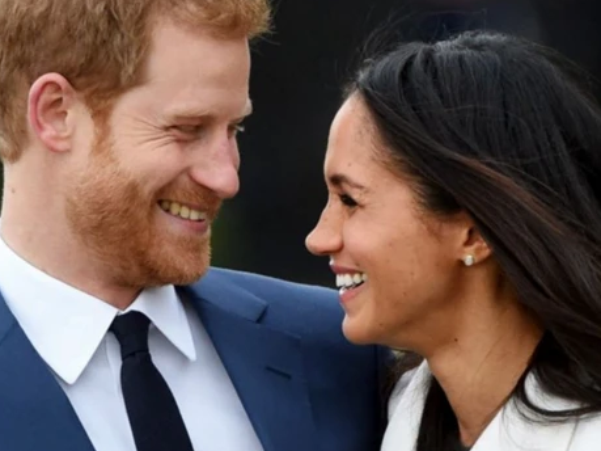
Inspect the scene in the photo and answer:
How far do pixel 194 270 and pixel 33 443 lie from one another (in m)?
0.70

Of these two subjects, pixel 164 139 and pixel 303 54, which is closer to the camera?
pixel 164 139

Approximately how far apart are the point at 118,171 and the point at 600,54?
10428mm

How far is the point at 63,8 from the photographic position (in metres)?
6.19

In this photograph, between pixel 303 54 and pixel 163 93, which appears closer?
pixel 163 93

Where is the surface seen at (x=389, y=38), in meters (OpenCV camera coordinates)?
(0.19, -0.40, 6.43)

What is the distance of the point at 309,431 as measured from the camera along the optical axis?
20.4 ft

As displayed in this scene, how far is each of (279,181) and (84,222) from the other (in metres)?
9.19

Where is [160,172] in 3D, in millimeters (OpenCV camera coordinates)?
(-284, -108, 6069)

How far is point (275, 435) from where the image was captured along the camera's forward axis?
606cm

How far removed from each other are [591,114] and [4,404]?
129 centimetres

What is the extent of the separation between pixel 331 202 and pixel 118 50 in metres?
0.53

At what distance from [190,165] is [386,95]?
48 centimetres

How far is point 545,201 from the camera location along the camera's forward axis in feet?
18.8

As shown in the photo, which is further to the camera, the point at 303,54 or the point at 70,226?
the point at 303,54

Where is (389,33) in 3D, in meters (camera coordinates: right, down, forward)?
(0.19, -0.41, 6.43)

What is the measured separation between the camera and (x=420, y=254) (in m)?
5.81

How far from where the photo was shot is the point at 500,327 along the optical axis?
19.4 ft

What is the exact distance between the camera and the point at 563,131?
5814 millimetres

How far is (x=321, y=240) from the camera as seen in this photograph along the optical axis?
601cm

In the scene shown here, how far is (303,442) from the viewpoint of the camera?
20.1 ft
